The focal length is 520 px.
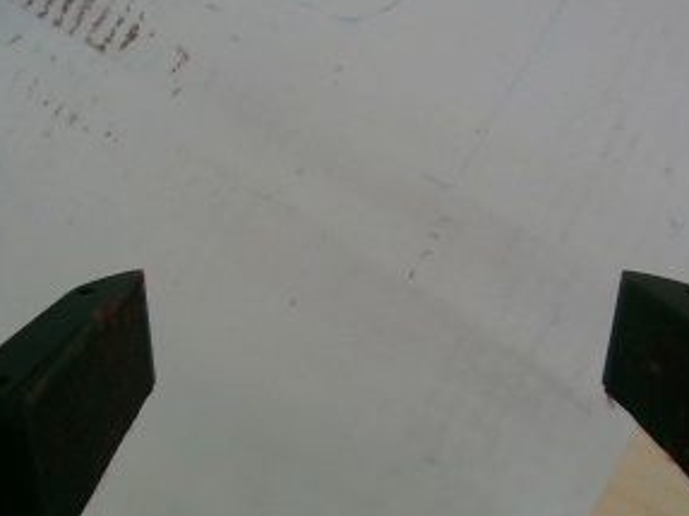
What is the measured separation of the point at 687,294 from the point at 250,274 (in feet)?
0.606

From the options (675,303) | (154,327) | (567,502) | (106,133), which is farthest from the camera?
(106,133)

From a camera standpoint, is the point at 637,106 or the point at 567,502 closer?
the point at 567,502

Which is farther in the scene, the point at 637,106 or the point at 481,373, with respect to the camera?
the point at 637,106

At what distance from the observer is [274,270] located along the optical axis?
9.48 inches

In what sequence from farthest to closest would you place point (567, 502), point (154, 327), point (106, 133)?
point (106, 133)
point (154, 327)
point (567, 502)

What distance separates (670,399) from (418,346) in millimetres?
151

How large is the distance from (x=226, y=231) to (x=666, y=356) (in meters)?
0.196

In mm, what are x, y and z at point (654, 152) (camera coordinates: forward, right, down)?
(243, 142, -48)

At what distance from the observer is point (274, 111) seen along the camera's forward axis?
0.842 ft

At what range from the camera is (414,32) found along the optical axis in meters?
0.262

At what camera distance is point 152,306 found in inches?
9.46

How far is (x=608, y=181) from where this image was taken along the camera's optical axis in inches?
9.51

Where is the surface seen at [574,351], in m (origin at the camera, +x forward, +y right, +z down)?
(0.227, 0.099, 0.040)

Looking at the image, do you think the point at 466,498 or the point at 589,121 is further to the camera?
the point at 589,121

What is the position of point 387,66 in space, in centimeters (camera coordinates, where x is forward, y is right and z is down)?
(25.9, 2.1, -9.5)

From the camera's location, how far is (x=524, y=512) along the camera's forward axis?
0.214 metres

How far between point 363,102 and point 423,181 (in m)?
0.050

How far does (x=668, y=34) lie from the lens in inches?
10.05

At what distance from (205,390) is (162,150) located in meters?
0.119

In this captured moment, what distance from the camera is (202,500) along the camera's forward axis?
0.727ft

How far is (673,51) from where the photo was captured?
253 millimetres

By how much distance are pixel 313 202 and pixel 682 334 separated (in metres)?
0.184
